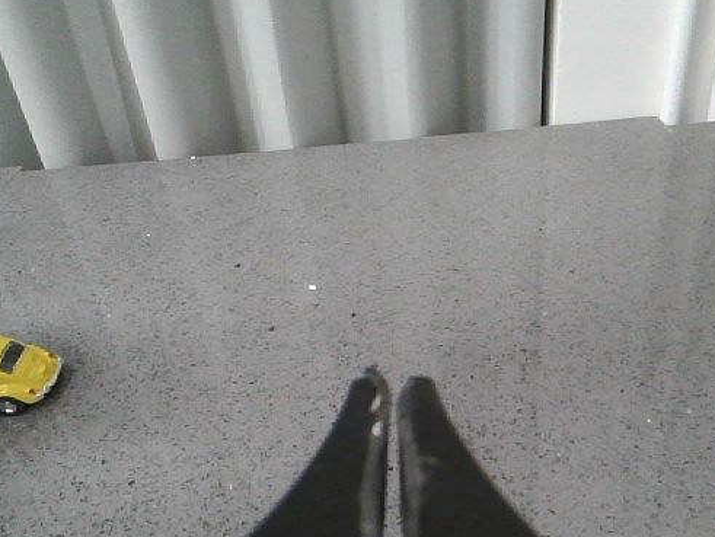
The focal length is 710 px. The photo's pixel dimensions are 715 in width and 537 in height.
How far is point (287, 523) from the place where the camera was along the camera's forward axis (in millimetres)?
75

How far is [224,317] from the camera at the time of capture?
0.545 meters

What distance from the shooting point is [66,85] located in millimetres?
769

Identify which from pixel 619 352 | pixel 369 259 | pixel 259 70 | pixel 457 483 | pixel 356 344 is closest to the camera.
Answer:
pixel 457 483

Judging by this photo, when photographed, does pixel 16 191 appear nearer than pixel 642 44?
No

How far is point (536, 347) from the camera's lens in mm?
478

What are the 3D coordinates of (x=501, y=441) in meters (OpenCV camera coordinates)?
(0.084, 0.101, 0.420)

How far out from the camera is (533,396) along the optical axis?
444 millimetres

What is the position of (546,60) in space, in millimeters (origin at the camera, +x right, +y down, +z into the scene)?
(195, -214, 718)

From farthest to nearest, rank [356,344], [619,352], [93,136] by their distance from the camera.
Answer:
1. [93,136]
2. [356,344]
3. [619,352]

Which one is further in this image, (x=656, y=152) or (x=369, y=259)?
(x=656, y=152)

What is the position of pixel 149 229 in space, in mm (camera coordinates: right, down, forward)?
(-190, -36, 663)

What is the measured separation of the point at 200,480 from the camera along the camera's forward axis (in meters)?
0.424

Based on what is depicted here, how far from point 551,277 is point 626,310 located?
63 mm

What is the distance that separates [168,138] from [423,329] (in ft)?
1.375

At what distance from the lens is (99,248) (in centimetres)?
64.7

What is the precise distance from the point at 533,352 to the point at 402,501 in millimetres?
400

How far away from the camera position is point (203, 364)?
505 mm

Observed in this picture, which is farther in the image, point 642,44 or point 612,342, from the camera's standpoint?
point 642,44

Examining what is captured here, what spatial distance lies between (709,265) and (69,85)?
2.135 ft

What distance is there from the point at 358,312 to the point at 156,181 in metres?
0.319

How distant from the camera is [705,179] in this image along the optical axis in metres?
0.627

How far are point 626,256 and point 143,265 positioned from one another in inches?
15.62
